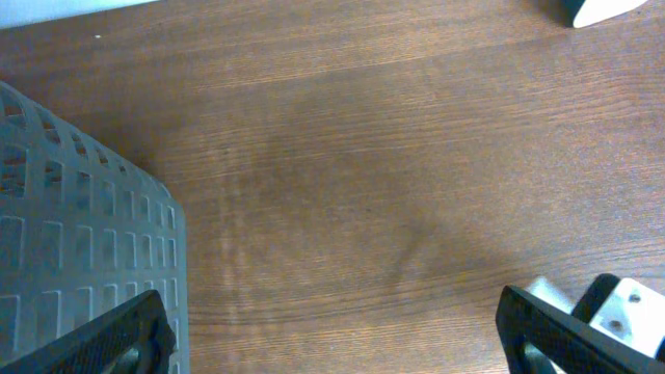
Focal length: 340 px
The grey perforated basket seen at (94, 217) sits 19.8 cm from the gripper's fingertips.
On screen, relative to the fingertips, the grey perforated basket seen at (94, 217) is higher.
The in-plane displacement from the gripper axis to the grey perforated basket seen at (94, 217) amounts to 15.5 cm left and 4.1 cm down.
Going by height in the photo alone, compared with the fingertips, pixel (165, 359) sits lower.
